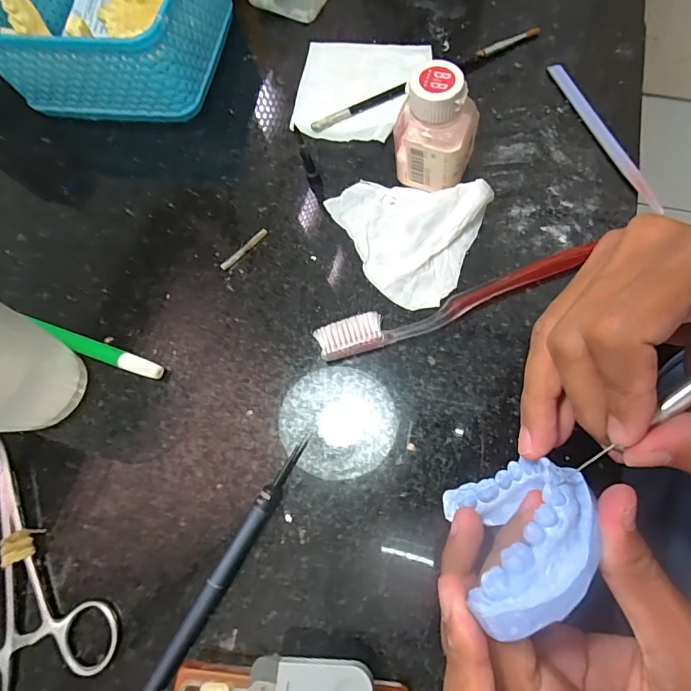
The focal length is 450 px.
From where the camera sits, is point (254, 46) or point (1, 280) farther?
point (254, 46)

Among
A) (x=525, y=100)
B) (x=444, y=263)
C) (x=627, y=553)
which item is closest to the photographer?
(x=627, y=553)

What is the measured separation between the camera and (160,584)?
0.24 meters

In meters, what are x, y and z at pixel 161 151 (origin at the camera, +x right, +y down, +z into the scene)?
(-0.126, -0.137, 0.325)

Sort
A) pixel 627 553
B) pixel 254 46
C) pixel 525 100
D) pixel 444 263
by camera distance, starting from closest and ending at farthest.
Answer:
pixel 627 553 < pixel 444 263 < pixel 525 100 < pixel 254 46

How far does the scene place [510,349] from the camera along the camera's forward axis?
9.54 inches

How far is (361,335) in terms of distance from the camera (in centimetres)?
24.8

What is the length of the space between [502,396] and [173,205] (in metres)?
0.24

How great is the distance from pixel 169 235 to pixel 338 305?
4.79 inches

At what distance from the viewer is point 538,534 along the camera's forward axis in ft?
0.50

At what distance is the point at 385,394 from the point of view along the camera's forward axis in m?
0.25

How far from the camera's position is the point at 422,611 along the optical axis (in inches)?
8.39

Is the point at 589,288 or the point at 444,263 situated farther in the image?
the point at 444,263

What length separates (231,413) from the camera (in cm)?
25.8

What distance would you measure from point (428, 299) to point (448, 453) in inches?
3.39

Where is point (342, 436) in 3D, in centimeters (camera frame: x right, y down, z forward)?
(0.0, 4.7, 24.4)

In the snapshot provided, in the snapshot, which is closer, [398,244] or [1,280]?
[398,244]

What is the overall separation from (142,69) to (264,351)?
19.4cm

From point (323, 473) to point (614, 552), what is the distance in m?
0.14

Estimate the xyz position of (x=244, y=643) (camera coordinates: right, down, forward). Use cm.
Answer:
(-4.3, 13.3, 22.3)

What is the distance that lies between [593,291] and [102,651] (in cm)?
26.2

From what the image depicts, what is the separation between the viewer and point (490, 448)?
228mm

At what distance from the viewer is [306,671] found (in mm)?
191
